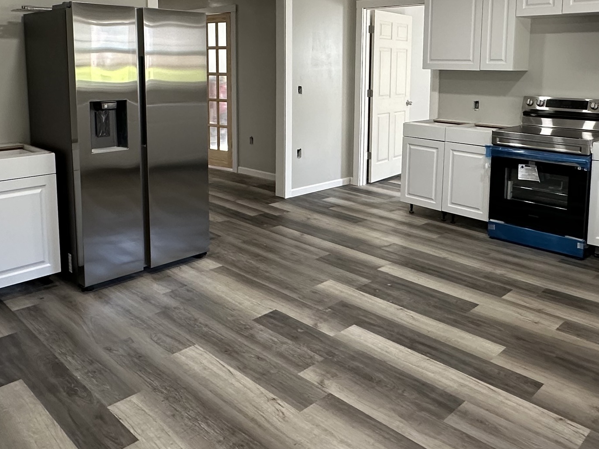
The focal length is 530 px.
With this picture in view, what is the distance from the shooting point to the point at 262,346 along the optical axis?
2.89 meters

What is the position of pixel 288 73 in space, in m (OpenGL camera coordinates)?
(-0.10, 1.58, -5.27)

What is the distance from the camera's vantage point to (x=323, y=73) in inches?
222

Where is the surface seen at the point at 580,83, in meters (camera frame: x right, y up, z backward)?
(2.38, 1.20, -4.24)

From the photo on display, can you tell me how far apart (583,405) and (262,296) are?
1.81m

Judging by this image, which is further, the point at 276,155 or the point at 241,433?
the point at 276,155

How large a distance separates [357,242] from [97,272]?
6.38ft

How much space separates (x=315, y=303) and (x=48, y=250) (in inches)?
68.3

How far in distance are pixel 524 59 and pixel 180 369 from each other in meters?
3.72

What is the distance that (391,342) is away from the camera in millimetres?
2927

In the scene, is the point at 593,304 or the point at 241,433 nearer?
the point at 241,433

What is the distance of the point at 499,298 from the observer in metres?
3.40

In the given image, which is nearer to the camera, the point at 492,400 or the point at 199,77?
the point at 492,400

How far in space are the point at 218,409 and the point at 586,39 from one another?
3.94 m

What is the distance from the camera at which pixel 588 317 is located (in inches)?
124

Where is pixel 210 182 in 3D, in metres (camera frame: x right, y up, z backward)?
(-1.06, 0.57, -6.50)

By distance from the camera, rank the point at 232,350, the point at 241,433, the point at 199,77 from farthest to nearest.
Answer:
the point at 199,77 → the point at 232,350 → the point at 241,433

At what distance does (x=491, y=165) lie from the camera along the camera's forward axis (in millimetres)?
4338

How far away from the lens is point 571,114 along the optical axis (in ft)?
14.1

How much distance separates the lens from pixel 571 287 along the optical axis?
3.55 meters

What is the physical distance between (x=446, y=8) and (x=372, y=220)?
81.6 inches

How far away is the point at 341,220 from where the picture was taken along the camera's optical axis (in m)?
4.98

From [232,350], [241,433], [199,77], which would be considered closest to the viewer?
[241,433]
